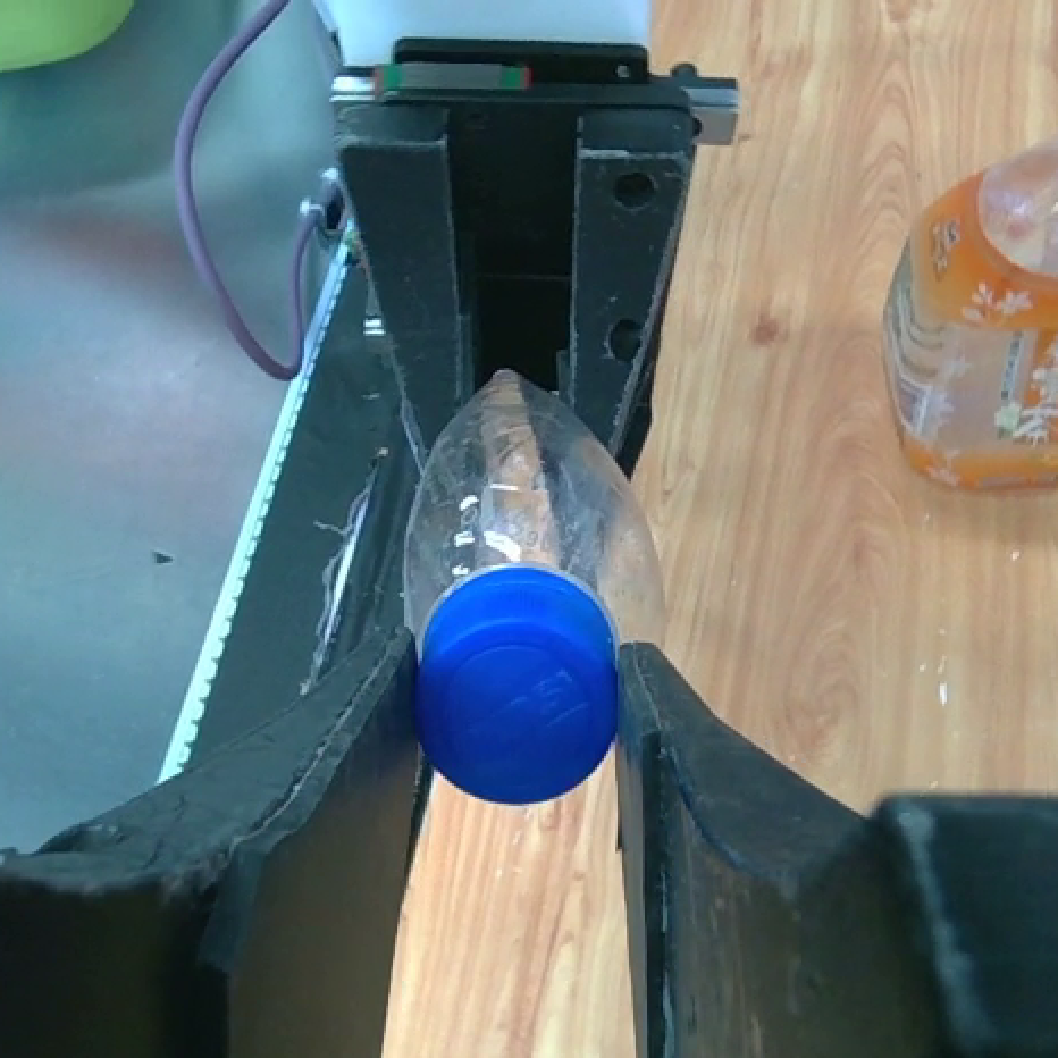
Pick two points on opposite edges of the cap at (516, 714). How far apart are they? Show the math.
True span ≈ 3.4 cm
Endpoints: (516, 568), (516, 802)
Apparent span = 802 − 568 = 234 px
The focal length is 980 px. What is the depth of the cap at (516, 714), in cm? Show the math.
Depth = focal length × true span / apparent span = 980 × 3.4 / 234 = 14.2 cm
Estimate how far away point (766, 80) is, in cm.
55.7
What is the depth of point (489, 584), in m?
0.143
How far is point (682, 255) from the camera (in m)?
0.521
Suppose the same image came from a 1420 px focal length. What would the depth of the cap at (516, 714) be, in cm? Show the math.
Depth = focal length × true span / apparent span = 1420 × 3.4 / 234 = 20.6 cm
